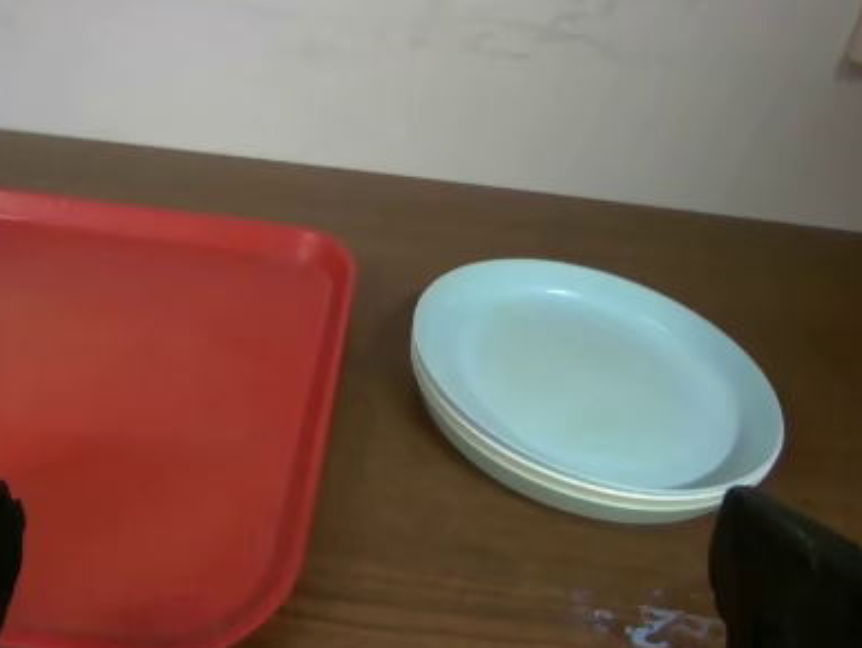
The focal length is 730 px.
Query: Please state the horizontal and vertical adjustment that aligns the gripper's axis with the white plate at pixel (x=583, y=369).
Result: right by 12.3 centimetres, down by 15.6 centimetres
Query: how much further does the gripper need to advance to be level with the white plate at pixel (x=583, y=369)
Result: 27.2 centimetres
